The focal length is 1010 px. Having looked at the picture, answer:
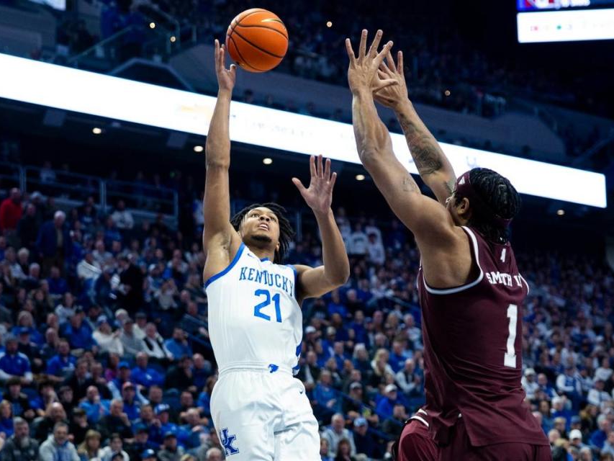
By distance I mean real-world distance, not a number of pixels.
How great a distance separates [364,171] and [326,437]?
36.6 ft

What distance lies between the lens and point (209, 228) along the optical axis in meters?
5.63

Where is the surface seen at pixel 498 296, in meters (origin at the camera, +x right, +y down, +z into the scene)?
(0.81, 0.28, 4.25)

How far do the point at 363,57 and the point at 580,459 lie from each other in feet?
37.0

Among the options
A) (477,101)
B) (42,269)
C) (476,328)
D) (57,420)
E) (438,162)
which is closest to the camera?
(476,328)

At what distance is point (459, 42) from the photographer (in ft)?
103

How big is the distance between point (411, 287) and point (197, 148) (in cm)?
542

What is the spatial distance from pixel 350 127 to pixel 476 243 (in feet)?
57.0

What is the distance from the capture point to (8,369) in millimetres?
12273

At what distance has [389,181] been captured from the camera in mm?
4289

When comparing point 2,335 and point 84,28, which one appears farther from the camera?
point 84,28

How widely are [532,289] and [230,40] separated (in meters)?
18.1

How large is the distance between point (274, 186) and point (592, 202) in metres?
7.91

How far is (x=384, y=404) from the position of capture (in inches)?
595

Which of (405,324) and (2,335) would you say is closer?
(2,335)

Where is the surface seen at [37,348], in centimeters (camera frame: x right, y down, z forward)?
(-343, 150, 1288)

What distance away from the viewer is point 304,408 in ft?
18.1

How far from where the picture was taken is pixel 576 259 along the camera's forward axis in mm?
27940

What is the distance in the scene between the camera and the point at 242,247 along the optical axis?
5708 millimetres

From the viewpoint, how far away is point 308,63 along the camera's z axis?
899 inches

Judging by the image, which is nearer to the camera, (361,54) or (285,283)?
(361,54)

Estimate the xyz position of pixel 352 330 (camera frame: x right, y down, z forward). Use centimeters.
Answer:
(76, 169, 1696)

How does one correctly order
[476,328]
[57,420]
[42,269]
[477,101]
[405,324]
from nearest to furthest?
[476,328] → [57,420] → [42,269] → [405,324] → [477,101]
